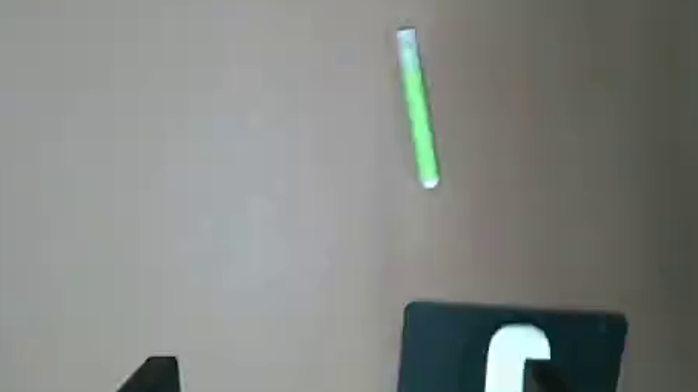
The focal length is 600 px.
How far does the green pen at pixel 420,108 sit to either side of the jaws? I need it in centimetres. Right: 3.0 cm.
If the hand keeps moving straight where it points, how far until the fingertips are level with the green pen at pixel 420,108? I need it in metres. 0.353 m.
